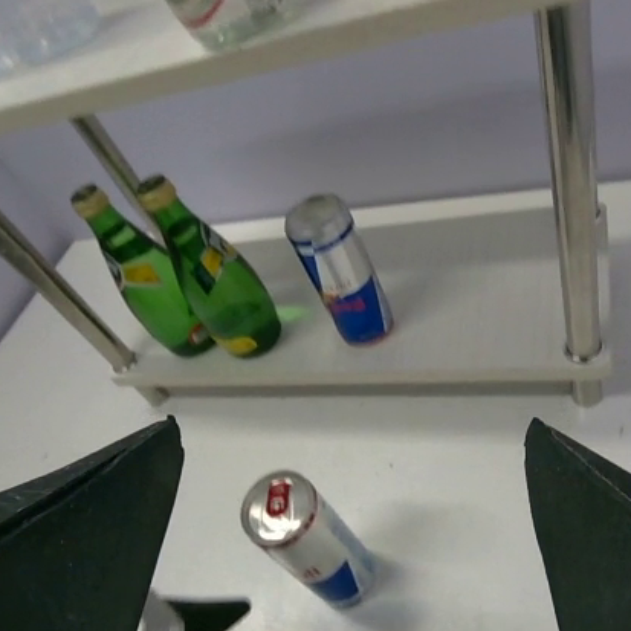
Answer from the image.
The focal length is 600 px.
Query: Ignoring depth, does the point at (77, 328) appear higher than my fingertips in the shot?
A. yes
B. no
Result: A
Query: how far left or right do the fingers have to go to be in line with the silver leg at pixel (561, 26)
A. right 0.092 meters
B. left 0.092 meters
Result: A
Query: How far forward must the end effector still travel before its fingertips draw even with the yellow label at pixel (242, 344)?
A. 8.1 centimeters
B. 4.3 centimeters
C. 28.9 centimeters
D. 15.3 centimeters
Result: C
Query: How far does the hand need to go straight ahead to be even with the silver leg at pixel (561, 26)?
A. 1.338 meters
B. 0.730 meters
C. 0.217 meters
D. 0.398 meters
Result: C
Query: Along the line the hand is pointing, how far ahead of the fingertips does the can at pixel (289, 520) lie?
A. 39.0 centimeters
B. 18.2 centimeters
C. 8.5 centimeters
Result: C
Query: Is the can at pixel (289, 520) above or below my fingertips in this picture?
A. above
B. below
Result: B
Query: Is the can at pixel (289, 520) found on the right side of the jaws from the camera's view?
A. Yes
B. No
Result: B
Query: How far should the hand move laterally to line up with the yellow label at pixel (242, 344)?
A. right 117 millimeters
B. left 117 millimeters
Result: B
